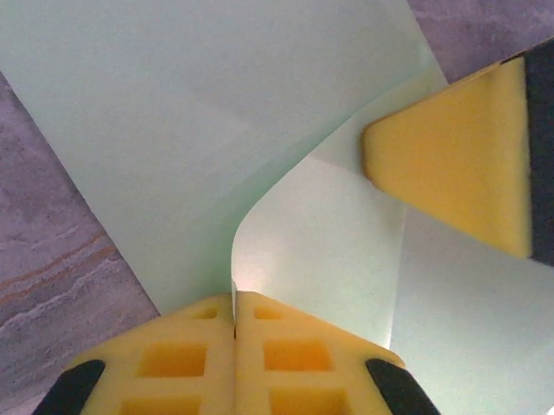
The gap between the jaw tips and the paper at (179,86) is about 53 millimetres.
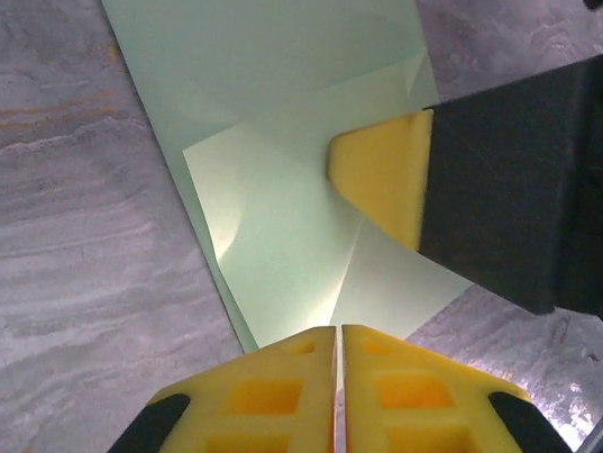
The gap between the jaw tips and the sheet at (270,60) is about 79 millimetres.
